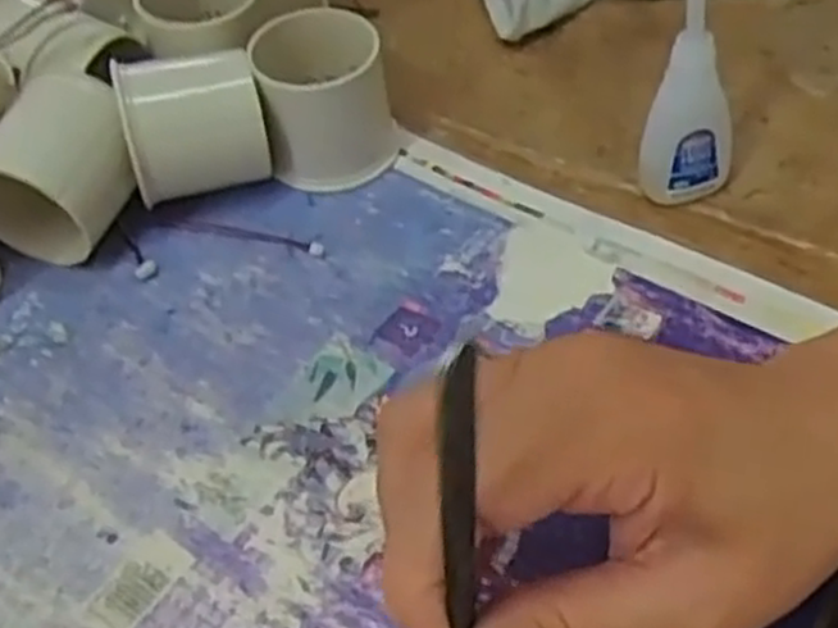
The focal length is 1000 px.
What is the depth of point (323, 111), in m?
0.38
